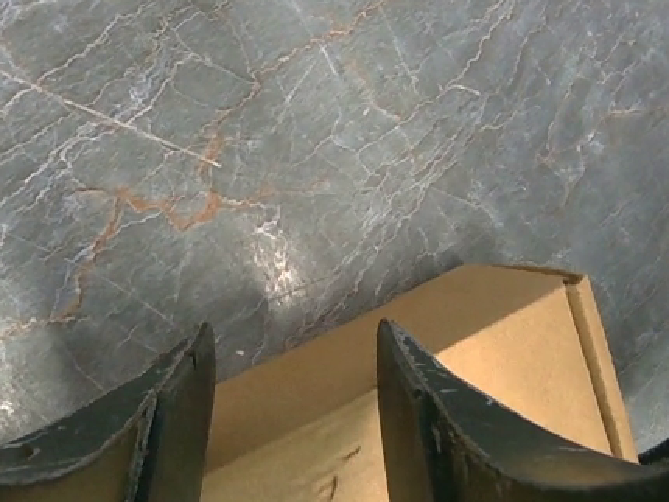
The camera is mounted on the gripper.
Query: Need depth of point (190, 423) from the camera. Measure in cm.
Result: 11.3 cm
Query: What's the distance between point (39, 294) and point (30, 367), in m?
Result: 0.020 m
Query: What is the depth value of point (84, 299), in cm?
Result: 16.7 cm
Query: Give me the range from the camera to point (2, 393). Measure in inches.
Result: 6.3 in
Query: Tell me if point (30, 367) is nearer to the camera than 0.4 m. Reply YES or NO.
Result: YES
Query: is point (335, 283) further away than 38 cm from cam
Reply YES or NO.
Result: NO
